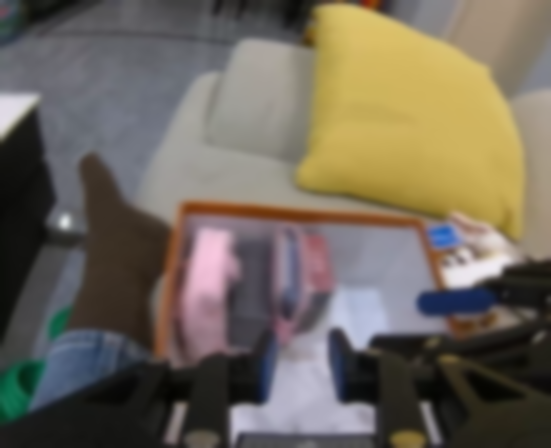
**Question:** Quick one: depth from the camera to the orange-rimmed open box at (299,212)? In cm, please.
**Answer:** 29.9

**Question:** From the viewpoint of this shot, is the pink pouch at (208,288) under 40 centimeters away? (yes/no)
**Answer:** yes

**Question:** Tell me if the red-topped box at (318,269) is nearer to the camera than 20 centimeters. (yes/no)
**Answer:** no

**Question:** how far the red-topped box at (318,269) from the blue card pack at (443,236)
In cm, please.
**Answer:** 20.2

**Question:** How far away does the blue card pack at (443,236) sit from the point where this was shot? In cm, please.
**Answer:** 39.9

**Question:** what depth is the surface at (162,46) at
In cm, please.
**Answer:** 193.1

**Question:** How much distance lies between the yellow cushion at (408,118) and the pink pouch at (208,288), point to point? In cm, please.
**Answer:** 42.5

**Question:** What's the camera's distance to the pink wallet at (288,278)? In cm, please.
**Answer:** 26.8

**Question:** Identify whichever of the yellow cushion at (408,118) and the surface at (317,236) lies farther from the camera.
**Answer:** yellow cushion at (408,118)

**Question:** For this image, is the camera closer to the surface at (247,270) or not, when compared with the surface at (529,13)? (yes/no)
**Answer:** yes

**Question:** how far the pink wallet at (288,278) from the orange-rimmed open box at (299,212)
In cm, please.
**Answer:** 6.0

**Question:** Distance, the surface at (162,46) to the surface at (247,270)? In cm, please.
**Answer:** 210.3

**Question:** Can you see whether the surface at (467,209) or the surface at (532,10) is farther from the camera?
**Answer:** surface at (532,10)

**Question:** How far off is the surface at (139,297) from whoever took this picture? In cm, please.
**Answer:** 32.9

